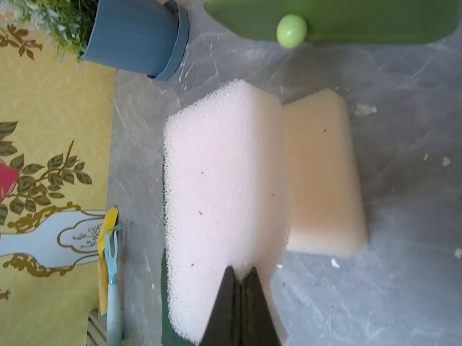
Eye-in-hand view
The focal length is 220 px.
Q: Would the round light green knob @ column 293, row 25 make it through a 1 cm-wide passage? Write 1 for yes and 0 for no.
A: 0
